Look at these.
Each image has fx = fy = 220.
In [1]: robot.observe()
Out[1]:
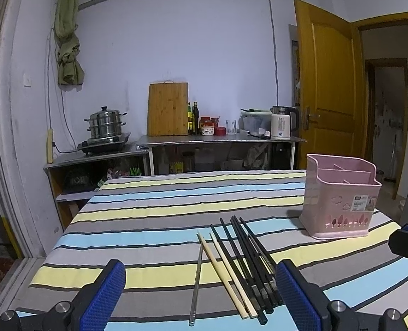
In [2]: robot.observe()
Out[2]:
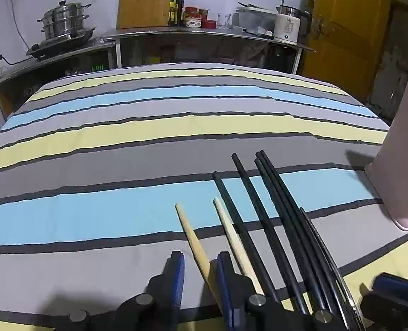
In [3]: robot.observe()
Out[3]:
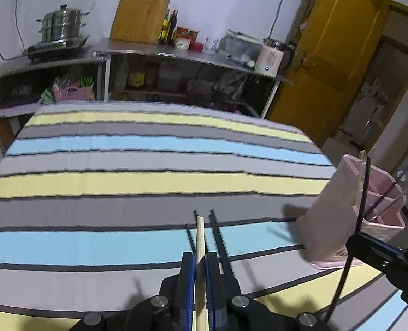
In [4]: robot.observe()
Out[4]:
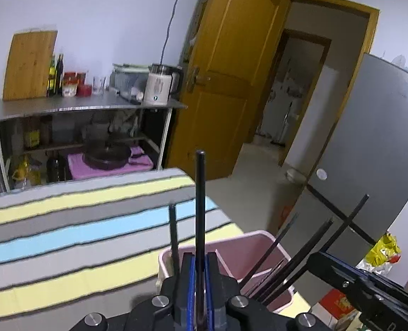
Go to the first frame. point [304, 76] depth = 148 cm
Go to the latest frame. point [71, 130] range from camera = 123 cm
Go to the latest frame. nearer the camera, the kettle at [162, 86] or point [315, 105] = the kettle at [162, 86]
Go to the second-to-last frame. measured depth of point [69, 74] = 94 cm
